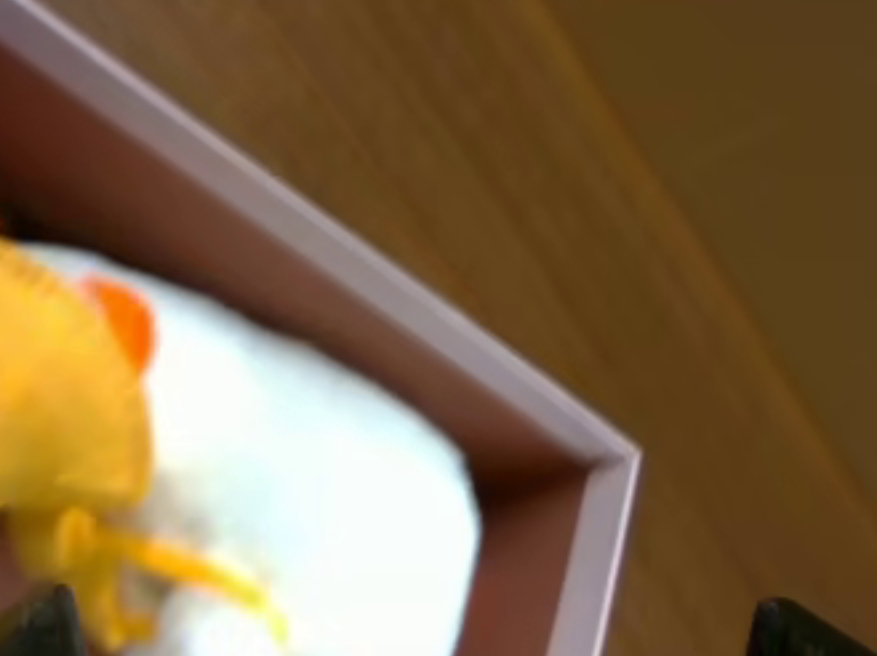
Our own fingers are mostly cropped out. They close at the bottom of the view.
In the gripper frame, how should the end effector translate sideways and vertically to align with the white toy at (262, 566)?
left: 3.0 centimeters and down: 3.4 centimeters
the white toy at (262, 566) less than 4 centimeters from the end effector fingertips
nope
